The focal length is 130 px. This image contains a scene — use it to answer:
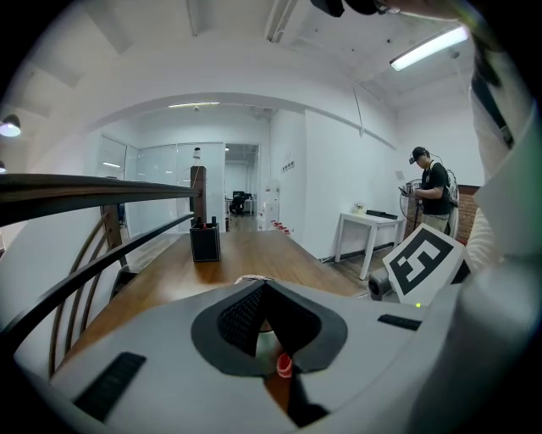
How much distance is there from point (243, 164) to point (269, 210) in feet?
10.719

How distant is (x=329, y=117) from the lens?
4.953 ft

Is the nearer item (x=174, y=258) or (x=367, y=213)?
(x=174, y=258)

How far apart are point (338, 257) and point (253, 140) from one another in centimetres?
338.4

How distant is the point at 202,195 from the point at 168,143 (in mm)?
2845

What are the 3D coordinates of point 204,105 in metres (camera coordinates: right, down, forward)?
(-1.777, -3.029, 2.571)

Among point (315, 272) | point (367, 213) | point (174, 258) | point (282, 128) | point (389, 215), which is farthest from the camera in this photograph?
point (282, 128)

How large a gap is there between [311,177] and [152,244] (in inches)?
136.07

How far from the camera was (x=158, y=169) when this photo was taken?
263.2cm

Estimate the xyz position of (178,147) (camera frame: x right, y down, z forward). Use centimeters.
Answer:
(-241.1, -182.6, 268.6)

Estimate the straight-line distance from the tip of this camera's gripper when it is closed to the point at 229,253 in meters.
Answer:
0.426

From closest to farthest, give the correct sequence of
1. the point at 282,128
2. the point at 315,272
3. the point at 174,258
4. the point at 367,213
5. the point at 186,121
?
the point at 315,272
the point at 174,258
the point at 367,213
the point at 282,128
the point at 186,121

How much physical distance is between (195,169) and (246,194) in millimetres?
4107

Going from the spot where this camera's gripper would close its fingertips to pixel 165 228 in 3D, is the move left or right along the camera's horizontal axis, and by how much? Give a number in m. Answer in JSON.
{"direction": "left", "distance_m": 0.613}

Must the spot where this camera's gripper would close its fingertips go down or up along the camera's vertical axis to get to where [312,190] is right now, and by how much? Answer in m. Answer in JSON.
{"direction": "up", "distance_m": 0.415}

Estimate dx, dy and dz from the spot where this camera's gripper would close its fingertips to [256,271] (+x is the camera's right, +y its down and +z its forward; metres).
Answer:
(-0.051, 0.112, 0.261)

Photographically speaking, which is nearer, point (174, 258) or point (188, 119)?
point (174, 258)

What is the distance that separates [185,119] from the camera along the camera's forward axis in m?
2.529

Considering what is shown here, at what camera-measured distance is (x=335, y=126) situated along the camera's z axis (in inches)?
61.44

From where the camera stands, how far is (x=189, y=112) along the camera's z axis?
250.8 cm

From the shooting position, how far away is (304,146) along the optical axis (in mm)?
1565

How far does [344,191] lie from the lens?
1.775 metres

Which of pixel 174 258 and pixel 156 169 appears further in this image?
pixel 156 169

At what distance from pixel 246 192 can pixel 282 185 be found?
122.35 inches

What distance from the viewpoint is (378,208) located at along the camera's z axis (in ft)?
6.809

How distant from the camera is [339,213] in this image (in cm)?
182.0

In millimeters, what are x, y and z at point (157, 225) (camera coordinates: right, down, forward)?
(-3087, 207, 2821)
